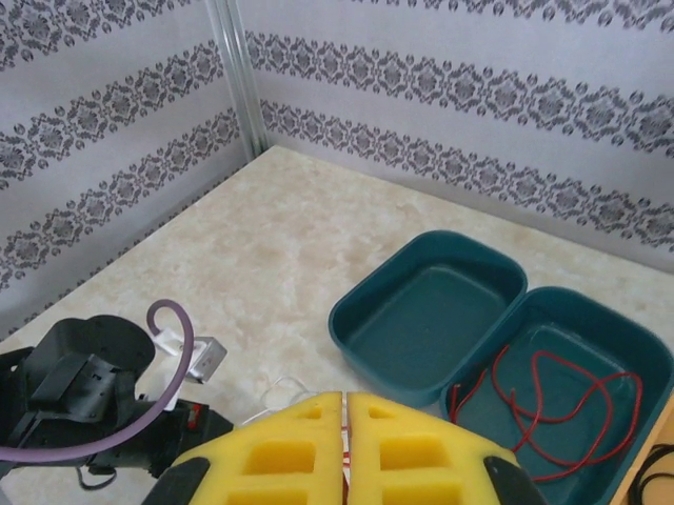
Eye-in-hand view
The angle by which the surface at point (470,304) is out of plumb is 89 deg.
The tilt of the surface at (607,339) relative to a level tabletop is 82 deg.
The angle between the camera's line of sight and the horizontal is 45 deg.
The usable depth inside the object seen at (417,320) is 64 millimetres.
